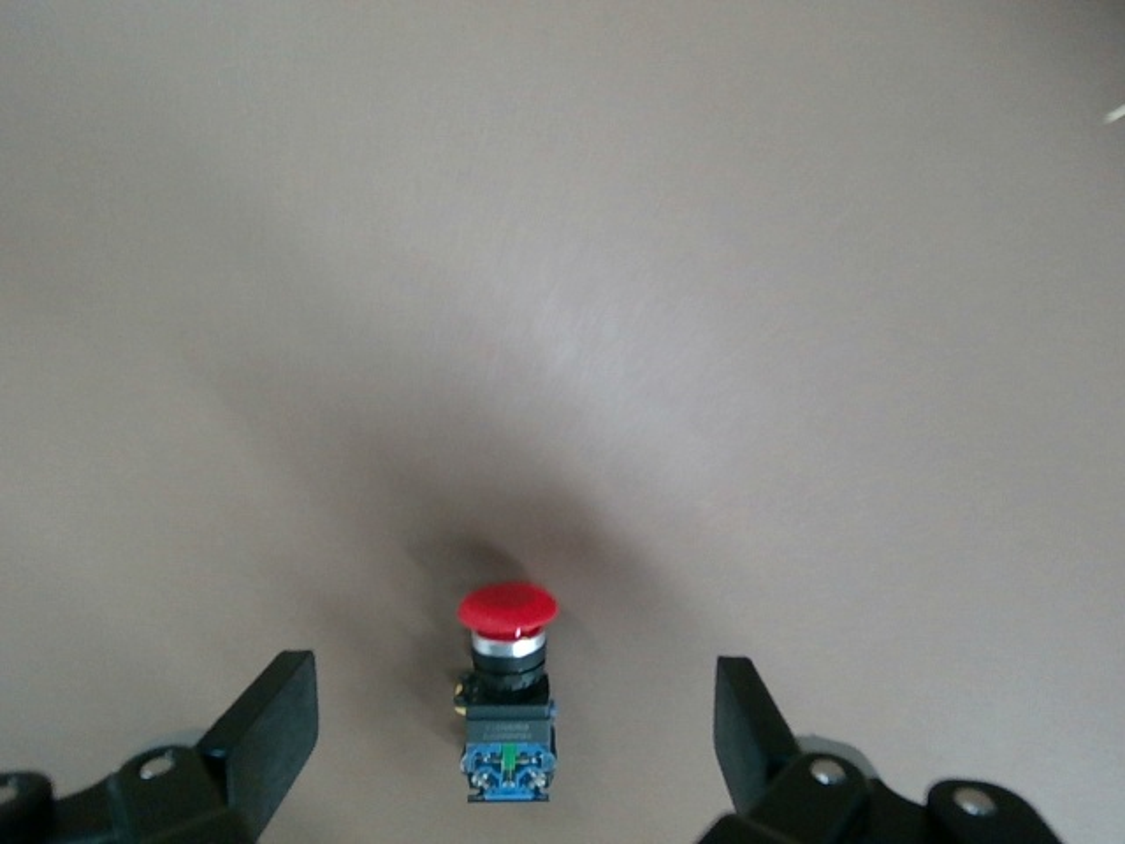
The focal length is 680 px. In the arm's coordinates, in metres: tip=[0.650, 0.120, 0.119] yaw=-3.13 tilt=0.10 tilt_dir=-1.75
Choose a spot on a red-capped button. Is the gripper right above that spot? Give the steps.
Red-capped button: at (505, 611)
Where the gripper would land: (533, 564)
Gap right in the image ≈ -0.010 m
Gap up in the image ≈ -0.012 m
Image right, in the arm's axes = (cos(yaw), sin(yaw)) = (cos(-3.13), sin(-3.13)) = (-1.000, -0.012)
Image up, in the arm's axes = (-sin(yaw), cos(yaw)) = (0.012, -1.000)
Move = gap right × image right + gap up × image up = -0.010 × (-1.000, -0.012) + (-0.012) × (0.012, -1.000) = (0.010, 0.012) m
Goal = tip + move = (0.650, 0.120) + (0.010, 0.012) = (0.660, 0.132) m
Distance to move = √(0.010² + 0.012²) = 0.016 m
Lined up (within 0.02 m)? 0.016 < 0.02, so yes
